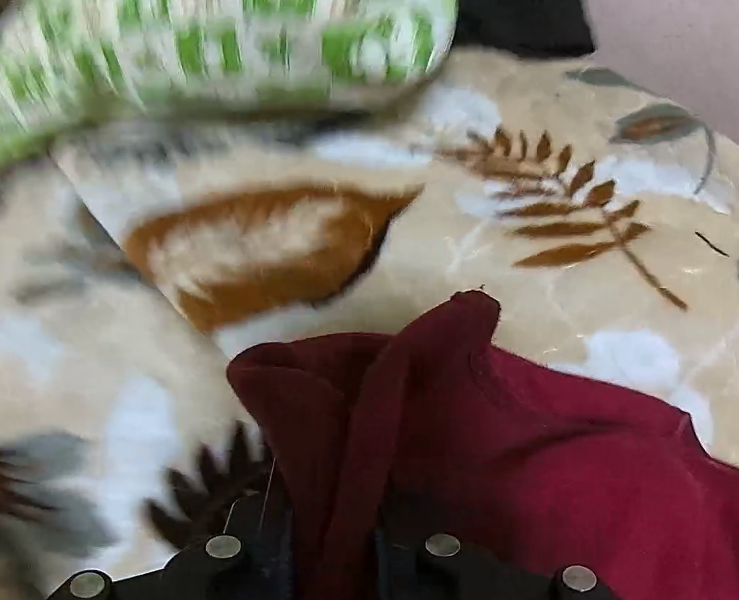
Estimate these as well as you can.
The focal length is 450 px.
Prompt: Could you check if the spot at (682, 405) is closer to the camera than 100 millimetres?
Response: No.

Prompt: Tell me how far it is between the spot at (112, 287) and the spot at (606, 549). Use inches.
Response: 10.7 inches.

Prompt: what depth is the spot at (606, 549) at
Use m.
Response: 0.112 metres.

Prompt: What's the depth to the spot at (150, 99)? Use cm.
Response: 26.2 centimetres.

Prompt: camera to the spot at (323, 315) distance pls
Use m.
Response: 0.198 metres.

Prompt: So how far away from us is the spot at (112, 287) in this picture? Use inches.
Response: 9.1 inches.

